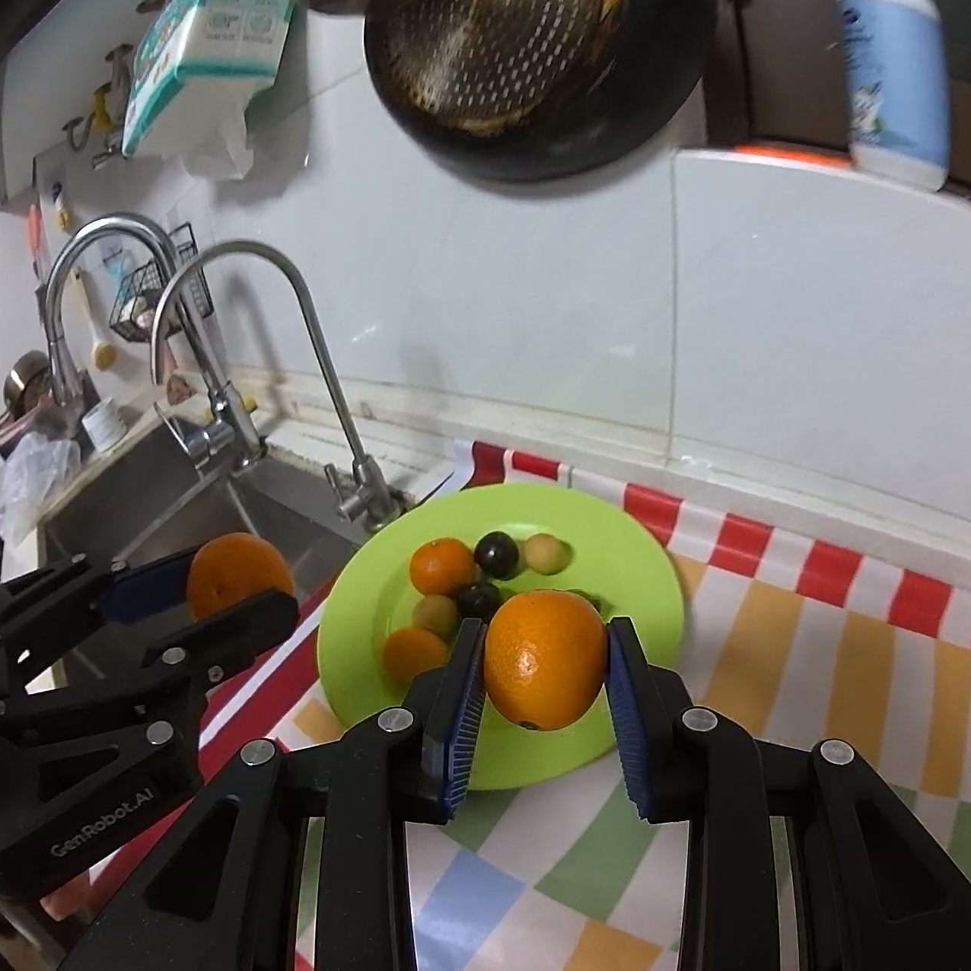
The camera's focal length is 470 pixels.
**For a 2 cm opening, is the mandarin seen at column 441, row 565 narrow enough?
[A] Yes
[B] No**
B

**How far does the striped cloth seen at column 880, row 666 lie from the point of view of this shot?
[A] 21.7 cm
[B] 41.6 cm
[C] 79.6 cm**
A

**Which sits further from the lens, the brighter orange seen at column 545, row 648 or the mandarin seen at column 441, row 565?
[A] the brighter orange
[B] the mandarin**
B

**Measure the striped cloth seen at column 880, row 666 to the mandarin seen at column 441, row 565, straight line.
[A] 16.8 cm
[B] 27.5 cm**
B

